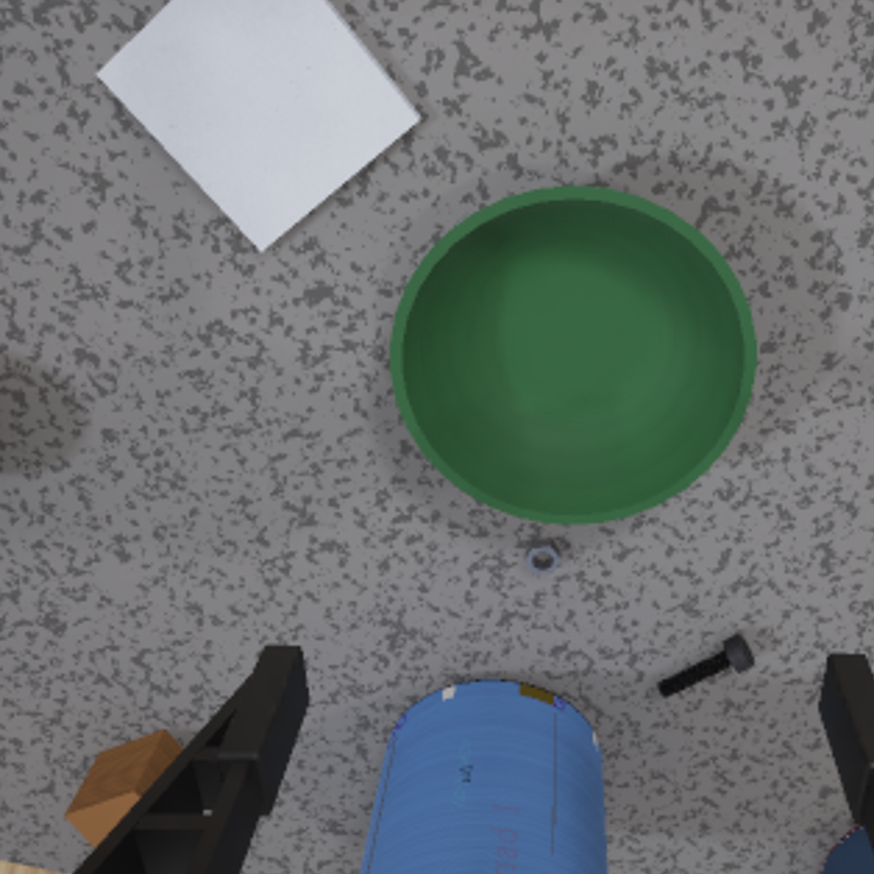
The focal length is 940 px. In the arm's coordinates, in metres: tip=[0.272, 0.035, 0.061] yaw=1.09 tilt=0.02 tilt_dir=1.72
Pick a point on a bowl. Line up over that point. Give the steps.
Bowl: pixel (571, 354)
Where the gripper would land: (562, 389)
Gap right in the image ≈ 0.003 m
Gap up in the image ≈ 0.010 m
Image right, in the arm's axes = (cos(yaw), sin(yaw)) = (cos(1.09), sin(1.09)) = (0.462, 0.887)
Image up, in the arm's axes = (-sin(yaw), cos(yaw)) = (-0.887, 0.462)
Move = gap right × image right + gap up × image up = 0.003 × (0.462, 0.887) + 0.010 × (-0.887, 0.462) = (-0.007, 0.007) m
Target = tip + move = (0.272, 0.035) + (-0.007, 0.007) = (0.265, 0.042) m
Length of the move = √((-0.007)² + 0.007²) = 0.010 m
Already lined up (within 0.02 m)? 0.010 < 0.02, so yes
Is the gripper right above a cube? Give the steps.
Cube: pixel (118, 783)
Where the gripper would land: (562, 389)
Gap right in the image ≈ -0.144 m
Gap up in the image ≈ -0.134 m
Image right, in the arm's axes = (cos(yaw), sin(yaw)) = (cos(1.09), sin(1.09)) = (0.462, 0.887)
Image up, in the arm's axes = (-sin(yaw), cos(yaw)) = (-0.887, 0.462)
Move = gap right × image right + gap up × image up = -0.144 × (0.462, 0.887) + (-0.134) × (-0.887, 0.462) = (0.052, -0.190) m
Target = tip + move = (0.272, 0.035) + (0.052, -0.190) = (0.324, -0.155) m
Length of the move = √(0.052² + (-0.190)²) = 0.197 m
Lined up (within 0.02 m)? 0.197 ≥ 0.02, so no
